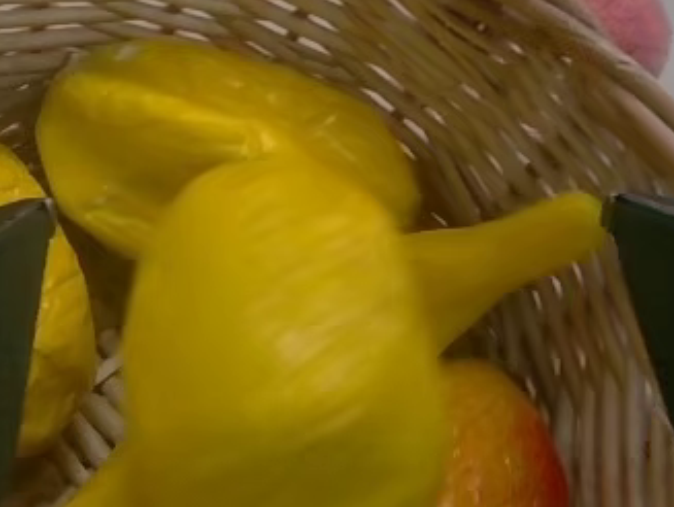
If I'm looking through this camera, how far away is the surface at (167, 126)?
About 0.191 m.
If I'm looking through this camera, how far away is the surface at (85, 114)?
About 0.197 m.
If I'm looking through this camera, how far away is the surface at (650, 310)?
About 0.096 m.
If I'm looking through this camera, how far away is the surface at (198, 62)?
About 0.199 m.
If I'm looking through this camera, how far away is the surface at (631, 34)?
About 0.274 m.
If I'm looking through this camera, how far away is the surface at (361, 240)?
About 0.134 m.
